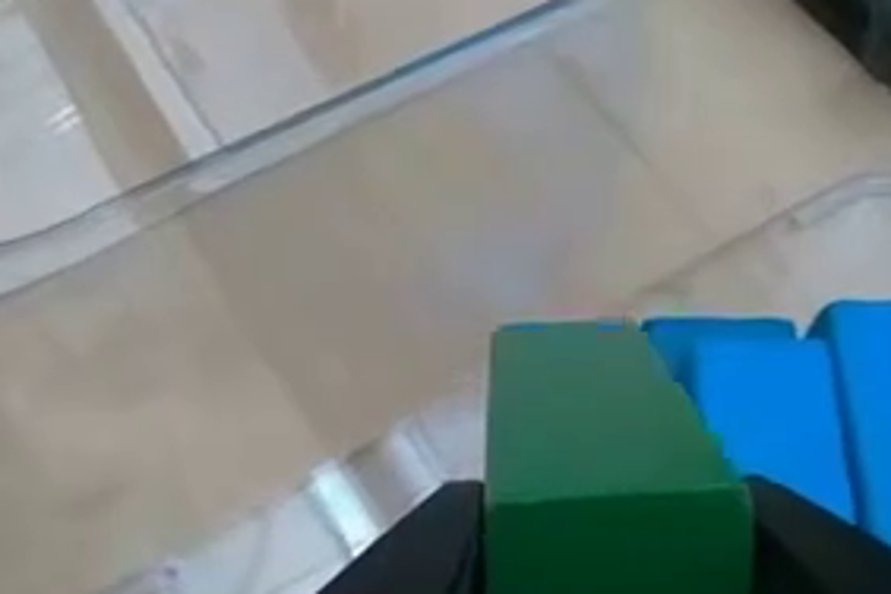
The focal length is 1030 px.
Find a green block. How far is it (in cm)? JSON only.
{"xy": [617, 535], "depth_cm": 9.1}
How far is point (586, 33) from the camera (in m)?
0.249
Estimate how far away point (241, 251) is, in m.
0.216
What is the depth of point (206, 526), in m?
0.189
